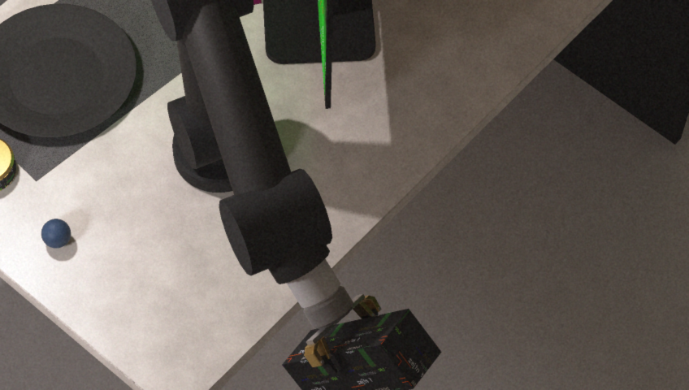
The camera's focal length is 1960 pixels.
Looking at this photo, is the plate at [62, 70] or the box at [369, 355] farther from where the picture was taken? -> the plate
Give the 3D distance separating the point at [119, 28] and the ball at [55, 233]. (Unit: m) -> 0.4 meters
From this vantage point, how far off is the point at [423, 331], in m? -> 2.5 meters
